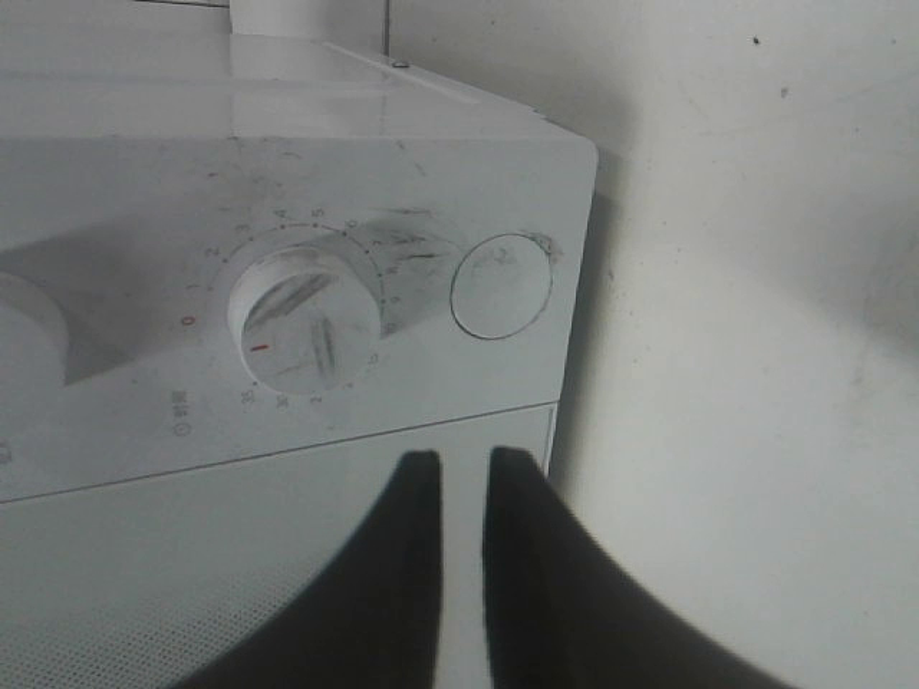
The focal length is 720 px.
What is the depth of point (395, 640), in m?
0.067
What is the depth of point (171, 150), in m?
0.168
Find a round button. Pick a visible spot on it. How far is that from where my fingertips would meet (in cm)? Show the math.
Where the fingertips would meet: at (460, 503), depth ≈ 12.0 cm
Round button: at (501, 284), depth ≈ 22.2 cm
Forward = object depth - fingertip depth = 22.2 - 12.0 = 10.2 cm
Right of the fingertips ≈ 1.3 cm
Down from the fingertips ≈ -4.1 cm
Total distance = √(forward² + right² + down²) = √(10.2² + 1.3² + (-4.1)²) = 11.1 cm
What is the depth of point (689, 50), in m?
0.205
